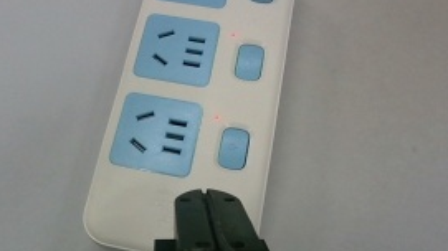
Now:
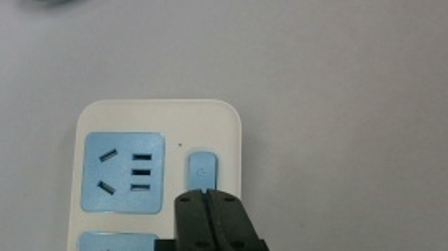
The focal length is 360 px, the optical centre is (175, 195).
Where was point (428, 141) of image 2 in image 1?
out of view
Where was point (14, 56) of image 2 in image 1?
out of view
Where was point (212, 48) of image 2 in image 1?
out of view
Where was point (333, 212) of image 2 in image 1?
[362, 66]
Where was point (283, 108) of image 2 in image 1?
out of view
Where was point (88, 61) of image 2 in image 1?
out of view
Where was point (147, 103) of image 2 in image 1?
out of view
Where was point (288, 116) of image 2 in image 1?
out of view
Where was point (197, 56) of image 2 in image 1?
out of view
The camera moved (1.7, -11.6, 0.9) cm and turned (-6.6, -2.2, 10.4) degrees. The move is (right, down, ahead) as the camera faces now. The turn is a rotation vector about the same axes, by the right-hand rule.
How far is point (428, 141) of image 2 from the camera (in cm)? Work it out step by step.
Match in image 1: out of view, so can't triangulate
Estimated depth ≈ 16.7 cm
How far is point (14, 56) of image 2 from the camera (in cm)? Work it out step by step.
Match in image 1: out of view, so can't triangulate
Estimated depth ≈ 19.6 cm
